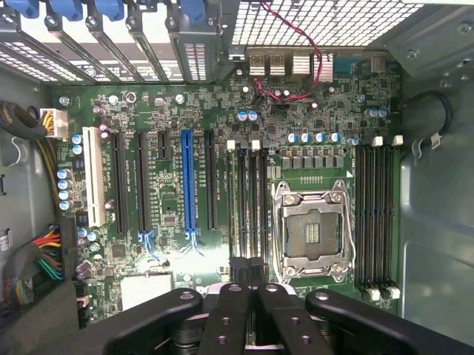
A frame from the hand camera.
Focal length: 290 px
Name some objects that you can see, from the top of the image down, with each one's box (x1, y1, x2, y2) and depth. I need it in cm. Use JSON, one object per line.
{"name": "green motherboard", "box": [53, 65, 400, 322], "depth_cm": 26.9}
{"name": "multicolored wire bundle", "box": [40, 111, 54, 133], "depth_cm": 22.8}
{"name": "white expansion slot", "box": [82, 127, 105, 227], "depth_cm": 24.5}
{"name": "blue expansion slot", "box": [181, 129, 197, 243], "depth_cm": 26.3}
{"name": "black expansion slot", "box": [204, 131, 218, 230], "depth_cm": 26.2}
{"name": "black expansion slot", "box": [111, 132, 129, 235], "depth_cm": 25.5}
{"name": "black expansion slot", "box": [157, 132, 171, 160], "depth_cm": 25.6}
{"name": "black expansion slot", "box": [135, 133, 151, 232], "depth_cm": 25.4}
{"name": "black expansion slot", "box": [248, 149, 258, 257], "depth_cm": 27.0}
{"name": "black expansion slot", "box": [237, 149, 247, 257], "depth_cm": 27.4}
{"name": "black expansion slot", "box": [258, 149, 268, 275], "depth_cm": 27.1}
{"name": "multicolored wire bundle", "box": [33, 226, 63, 280], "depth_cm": 22.8}
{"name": "multicolored wire bundle", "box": [4, 277, 33, 306], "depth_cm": 19.5}

